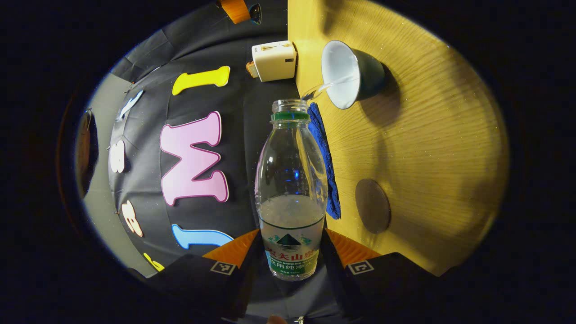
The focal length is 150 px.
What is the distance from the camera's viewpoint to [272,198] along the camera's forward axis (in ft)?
0.32

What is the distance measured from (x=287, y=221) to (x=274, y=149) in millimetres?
58

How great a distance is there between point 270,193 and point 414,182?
114 mm

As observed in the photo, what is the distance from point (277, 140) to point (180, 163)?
54.1 centimetres

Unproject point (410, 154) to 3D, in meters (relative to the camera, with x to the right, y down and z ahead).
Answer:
(0.094, -0.010, 0.087)

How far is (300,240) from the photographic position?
0.10 m

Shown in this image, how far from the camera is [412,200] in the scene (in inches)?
3.41

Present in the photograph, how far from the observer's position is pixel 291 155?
96mm

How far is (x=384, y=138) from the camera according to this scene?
0.12 metres

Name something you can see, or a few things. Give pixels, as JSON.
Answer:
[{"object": "teacup", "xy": [348, 70]}, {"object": "water bottle", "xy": [291, 189]}]

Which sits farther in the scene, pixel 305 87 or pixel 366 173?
pixel 305 87

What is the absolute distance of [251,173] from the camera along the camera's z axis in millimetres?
494

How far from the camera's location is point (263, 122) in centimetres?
52.1

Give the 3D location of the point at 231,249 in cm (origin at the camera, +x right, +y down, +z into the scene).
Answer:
(-4.7, 7.6, 9.0)

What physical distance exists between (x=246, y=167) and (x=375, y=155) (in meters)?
0.43

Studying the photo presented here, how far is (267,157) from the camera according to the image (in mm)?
100

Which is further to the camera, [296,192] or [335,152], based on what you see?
[335,152]

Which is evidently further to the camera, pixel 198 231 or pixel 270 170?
pixel 198 231
